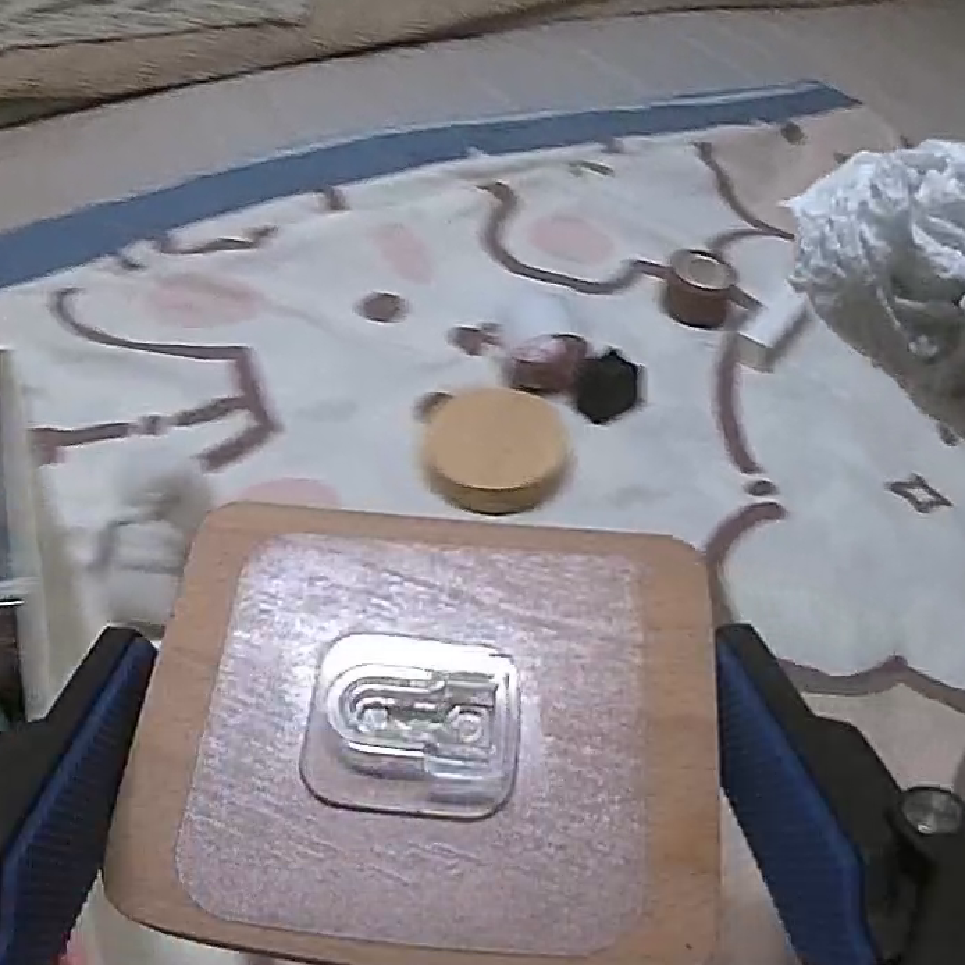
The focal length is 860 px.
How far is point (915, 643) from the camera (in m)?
0.308
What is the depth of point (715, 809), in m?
0.090
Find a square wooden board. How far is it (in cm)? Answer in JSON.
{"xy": [430, 577], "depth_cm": 11.3}
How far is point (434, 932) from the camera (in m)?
0.083
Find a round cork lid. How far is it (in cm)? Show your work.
Pixel: (495, 452)
Edge pixels: (419, 450), (572, 450)
Apparent size = 572 - 419 = 153 px
Real size ≈ 6.9 cm
Depth = focal length · real size / apparent size = 860 · 6.9 / 153 = 38.8 cm
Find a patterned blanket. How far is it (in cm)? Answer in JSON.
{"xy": [917, 577], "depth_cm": 33.3}
